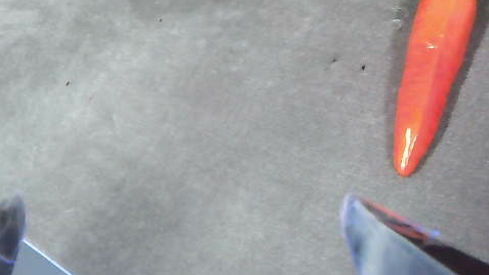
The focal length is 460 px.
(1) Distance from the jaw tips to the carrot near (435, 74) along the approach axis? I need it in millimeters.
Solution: 187
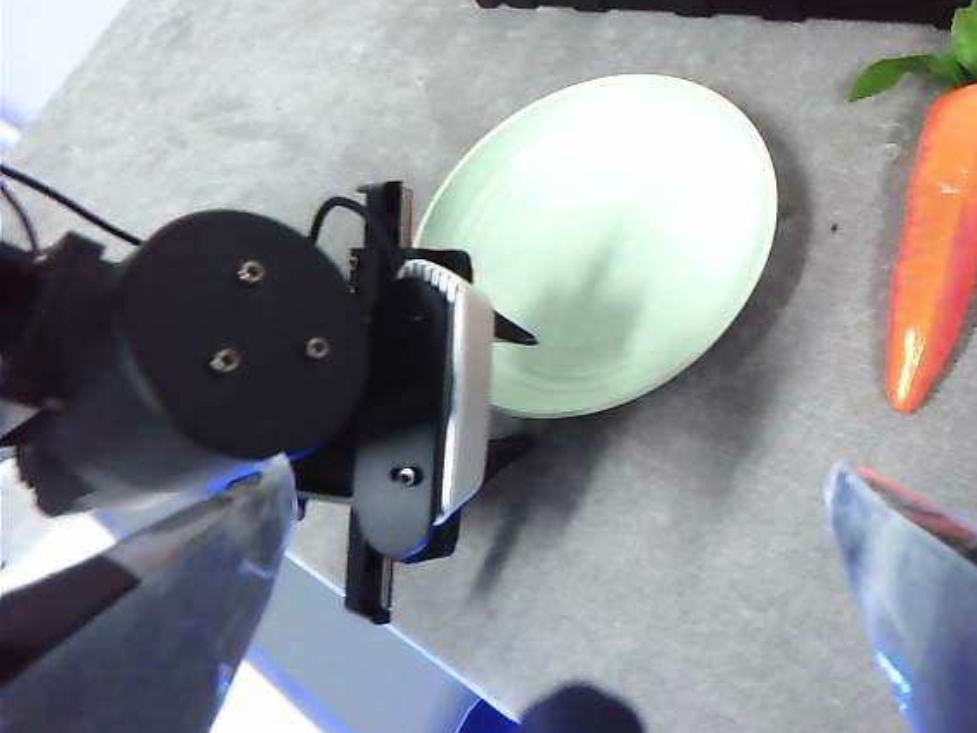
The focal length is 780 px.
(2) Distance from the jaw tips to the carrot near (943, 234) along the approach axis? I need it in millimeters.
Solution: 189
